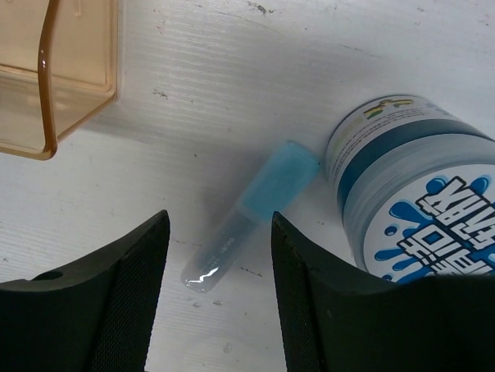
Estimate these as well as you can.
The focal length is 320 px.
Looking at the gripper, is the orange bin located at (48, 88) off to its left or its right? left
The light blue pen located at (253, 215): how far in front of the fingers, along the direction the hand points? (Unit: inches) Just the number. 0.5
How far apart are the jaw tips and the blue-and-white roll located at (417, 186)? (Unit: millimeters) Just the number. 83
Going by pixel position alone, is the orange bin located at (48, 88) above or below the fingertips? above
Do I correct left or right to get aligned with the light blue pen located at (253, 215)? right
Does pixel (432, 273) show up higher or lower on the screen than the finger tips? lower
